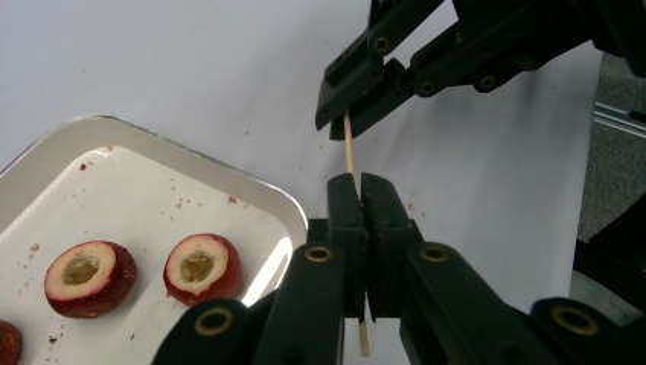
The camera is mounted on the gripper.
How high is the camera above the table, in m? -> 0.157 m.
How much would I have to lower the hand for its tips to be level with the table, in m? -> 0.055 m.
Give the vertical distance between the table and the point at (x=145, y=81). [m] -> 0.000 m.
